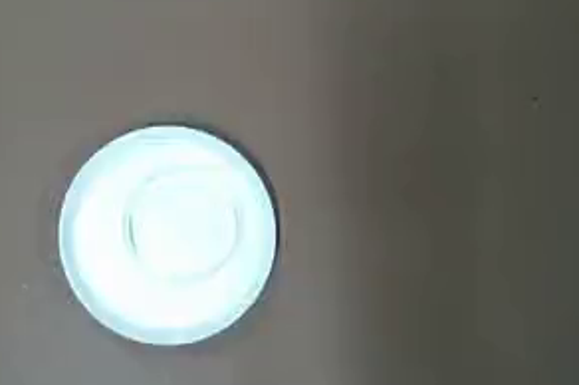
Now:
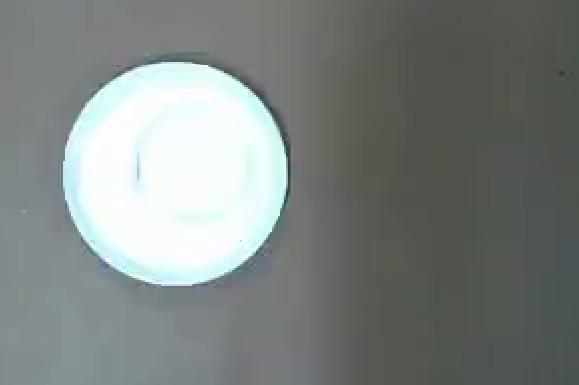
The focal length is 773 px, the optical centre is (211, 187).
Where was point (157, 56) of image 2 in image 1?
[139, 124]
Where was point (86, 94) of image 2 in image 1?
[73, 166]
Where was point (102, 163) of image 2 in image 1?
[95, 232]
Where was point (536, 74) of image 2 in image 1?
[511, 103]
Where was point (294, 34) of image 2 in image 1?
[270, 89]
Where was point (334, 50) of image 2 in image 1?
[310, 100]
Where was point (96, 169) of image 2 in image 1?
[90, 239]
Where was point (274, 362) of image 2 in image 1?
out of view
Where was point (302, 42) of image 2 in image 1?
[278, 96]
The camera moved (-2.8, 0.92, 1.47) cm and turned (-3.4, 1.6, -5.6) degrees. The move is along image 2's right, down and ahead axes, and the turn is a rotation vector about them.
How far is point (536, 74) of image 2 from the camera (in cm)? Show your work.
Match in image 1: (511, 103)
Lens distortion: small
With the camera's turn undone = (511, 103) rotated by (3.4, -1.6, 5.6) degrees = (497, 86)
Parallax in x = 497 - 536 = -39 px
Pixels from centre = 497 - 211 = 286 px
Depth = (focal length * move right - pixels from centre * move ahead) / parallax = (773 * (-2.8) - 286 * 1.47) / (-39) = (-2164.4 - 420.42) / (-39) = -2584.82 / (-39) = 66.3 cm
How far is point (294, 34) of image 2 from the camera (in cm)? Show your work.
Match in image 1: (270, 89)
Lens distortion: small
With the camera's turn undone = (270, 89) rotated by (3.4, -1.6, 5.6) degrees = (260, 48)
Parallax in x = 260 - 294 = -34 px
Pixels from centre = 260 - 211 = 49 px
Depth = (focal length * move right - pixels from centre * move ahead) / parallax = (773 * (-2.8) - 49 * 1.47) / (-34) = (-2164.4 - 72.03) / (-34) = -2236.43 / (-34) = 65.8 cm
